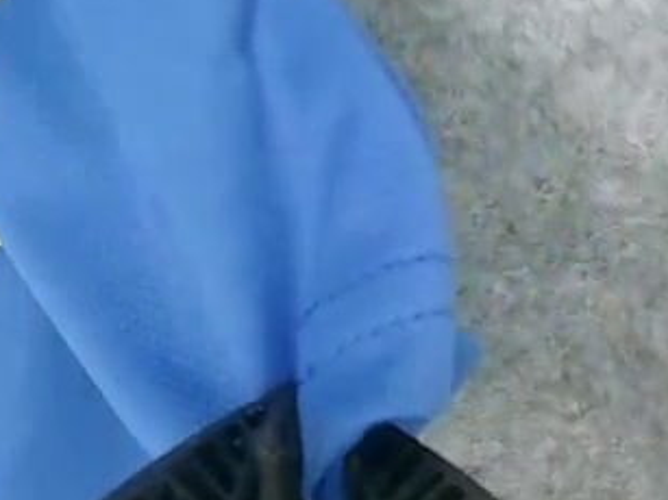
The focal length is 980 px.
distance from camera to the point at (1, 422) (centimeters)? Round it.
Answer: 17
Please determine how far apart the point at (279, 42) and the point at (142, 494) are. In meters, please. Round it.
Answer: 0.08
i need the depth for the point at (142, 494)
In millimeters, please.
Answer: 108
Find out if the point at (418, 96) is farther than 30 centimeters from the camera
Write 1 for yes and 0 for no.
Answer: 0
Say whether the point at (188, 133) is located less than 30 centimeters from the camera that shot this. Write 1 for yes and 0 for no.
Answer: 1
